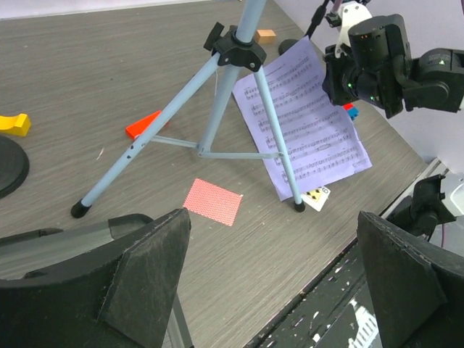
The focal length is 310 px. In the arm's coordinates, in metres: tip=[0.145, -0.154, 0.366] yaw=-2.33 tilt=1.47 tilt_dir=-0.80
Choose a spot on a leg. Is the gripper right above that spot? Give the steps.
Leg: pixel (82, 206)
Going straight down, the gripper lands at: (178, 323)
Offset right in the picture: about -0.157 m
Offset up in the picture: about 0.136 m
Picture right, in the arm's axes = (cos(yaw), sin(yaw)) = (cos(-2.33), sin(-2.33)) = (-0.688, -0.725)
Picture up, in the arm's axes = (-sin(yaw), cos(yaw)) = (0.725, -0.688)
Move = offset right * picture right + offset up * picture up = -0.157 * (-0.688, -0.725) + 0.136 * (0.725, -0.688) = (0.207, 0.020) m
Goal = tip + move = (0.145, -0.154) + (0.207, 0.020) = (0.352, -0.134) m
Length of the move = sqrt(0.207^2 + 0.020^2) = 0.208 m
Lined up (within 0.02 m)? 0.208 >= 0.02, so no
